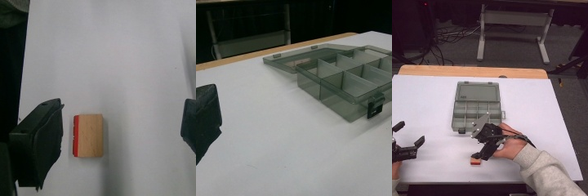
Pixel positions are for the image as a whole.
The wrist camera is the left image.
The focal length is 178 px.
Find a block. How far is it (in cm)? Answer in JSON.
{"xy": [88, 135], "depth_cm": 14.8}
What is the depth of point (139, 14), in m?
0.197
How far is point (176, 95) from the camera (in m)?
0.170
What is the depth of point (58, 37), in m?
0.192
